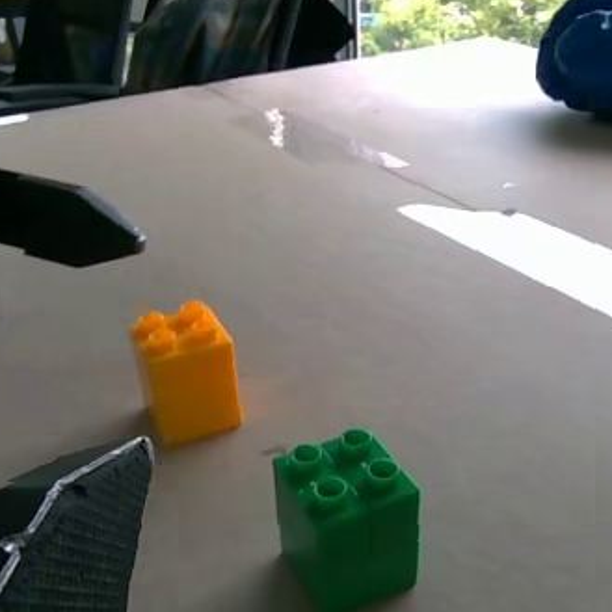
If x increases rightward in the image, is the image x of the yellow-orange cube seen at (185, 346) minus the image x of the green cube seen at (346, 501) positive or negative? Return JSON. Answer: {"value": "negative"}
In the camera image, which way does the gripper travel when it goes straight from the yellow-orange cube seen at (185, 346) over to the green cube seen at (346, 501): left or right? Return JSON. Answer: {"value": "right"}
